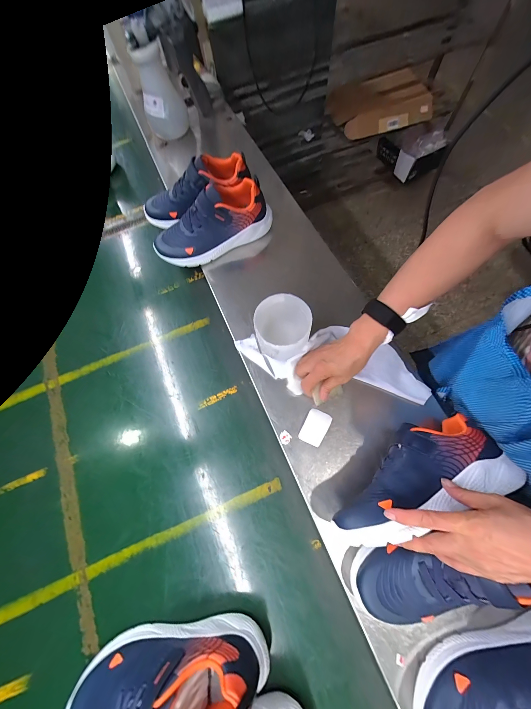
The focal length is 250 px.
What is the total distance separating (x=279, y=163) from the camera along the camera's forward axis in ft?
4.21

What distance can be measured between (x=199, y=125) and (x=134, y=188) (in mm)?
264

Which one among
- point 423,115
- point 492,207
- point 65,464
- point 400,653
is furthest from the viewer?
point 423,115

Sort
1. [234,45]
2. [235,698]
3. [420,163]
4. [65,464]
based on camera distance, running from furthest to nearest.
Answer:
[420,163], [234,45], [65,464], [235,698]

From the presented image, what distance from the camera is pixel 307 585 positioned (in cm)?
37.6

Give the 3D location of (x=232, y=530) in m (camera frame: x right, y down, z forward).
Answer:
(-0.054, 0.285, 0.410)

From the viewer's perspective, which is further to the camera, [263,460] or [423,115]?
[423,115]

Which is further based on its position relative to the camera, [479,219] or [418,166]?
[418,166]

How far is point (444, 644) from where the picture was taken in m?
0.32

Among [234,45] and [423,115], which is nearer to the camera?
[234,45]

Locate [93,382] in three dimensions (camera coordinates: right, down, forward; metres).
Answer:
(-0.349, 0.056, 0.512)

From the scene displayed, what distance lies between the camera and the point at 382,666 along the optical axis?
12.86 inches

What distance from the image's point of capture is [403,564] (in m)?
0.31

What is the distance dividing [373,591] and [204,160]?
0.77 metres

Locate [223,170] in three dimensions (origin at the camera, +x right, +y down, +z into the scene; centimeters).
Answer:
(-9.0, -39.5, 54.2)

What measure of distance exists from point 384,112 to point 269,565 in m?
1.62

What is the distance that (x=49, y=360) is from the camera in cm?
53.2

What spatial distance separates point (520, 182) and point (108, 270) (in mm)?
709

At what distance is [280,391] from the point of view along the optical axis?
1.460 ft

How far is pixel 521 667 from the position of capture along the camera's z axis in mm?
272

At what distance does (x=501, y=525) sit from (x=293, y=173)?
5.199 feet

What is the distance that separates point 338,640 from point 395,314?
45.2 cm

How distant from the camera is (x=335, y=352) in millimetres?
373
